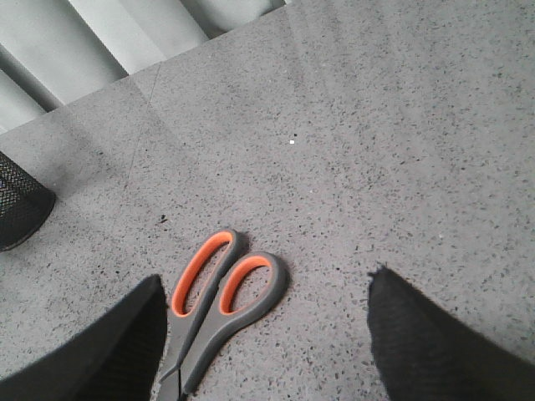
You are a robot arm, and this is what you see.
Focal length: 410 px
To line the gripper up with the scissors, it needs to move 4.2 cm left.
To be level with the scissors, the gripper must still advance 10.9 cm.
